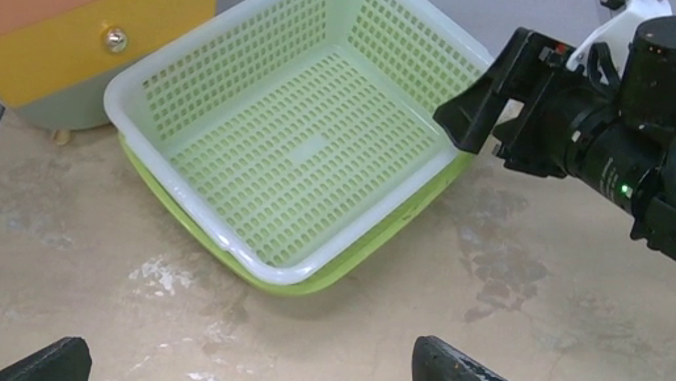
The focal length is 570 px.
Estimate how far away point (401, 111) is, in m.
0.67
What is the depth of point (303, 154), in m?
0.63
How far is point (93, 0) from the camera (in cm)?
46.8
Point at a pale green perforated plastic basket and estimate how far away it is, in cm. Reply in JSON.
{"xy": [290, 149], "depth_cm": 63.5}
